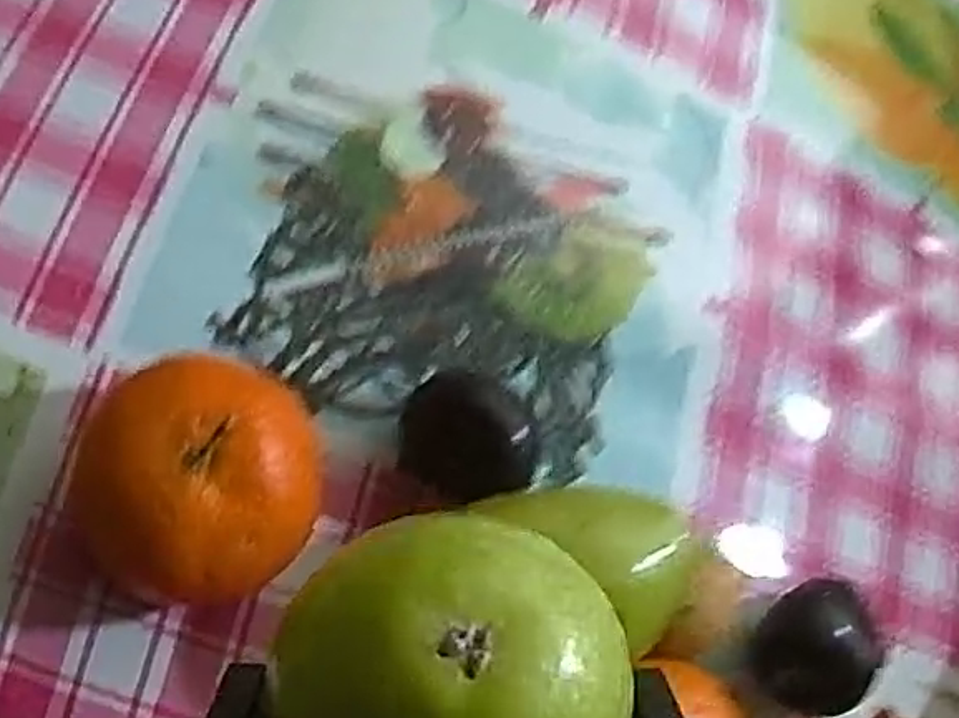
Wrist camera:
How wide does the hand have to open to take the orange located at <198, 463>? Round it. Reply in plain English.
Around 4 cm across.
Between the orange located at <198, 463> and the green apple located at <447, 688>, how far is it? Round it. Reply in plain English.
It comes to 7 cm.
